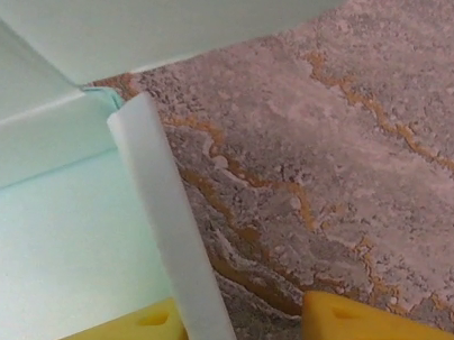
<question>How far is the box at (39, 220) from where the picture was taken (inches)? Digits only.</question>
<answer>4.1</answer>
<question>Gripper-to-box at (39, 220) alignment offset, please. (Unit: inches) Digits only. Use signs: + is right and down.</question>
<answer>-2.0, -0.5</answer>
